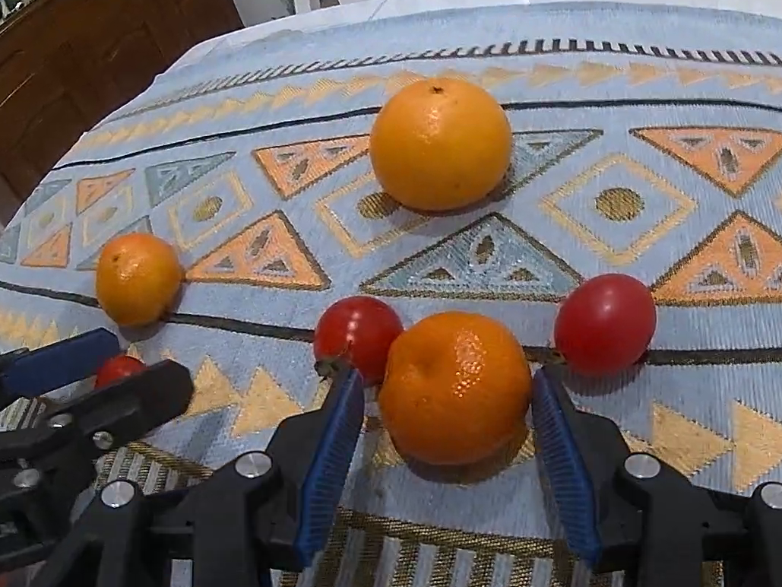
With y measured downward from the top of the image, whose center has the lower y number, the big orange at 441,144 or the mandarin at 456,387?
=> the big orange
If this scene were split into depth-ordered layers for compositing, would the layer for the mandarin at 456,387 sit below the layer for the big orange at 441,144?
=> no
